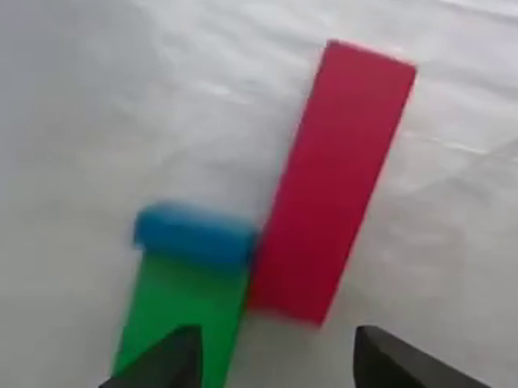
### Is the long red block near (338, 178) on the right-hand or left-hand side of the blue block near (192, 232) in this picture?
right

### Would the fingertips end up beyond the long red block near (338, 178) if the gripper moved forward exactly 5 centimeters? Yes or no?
yes

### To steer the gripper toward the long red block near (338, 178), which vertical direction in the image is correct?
up

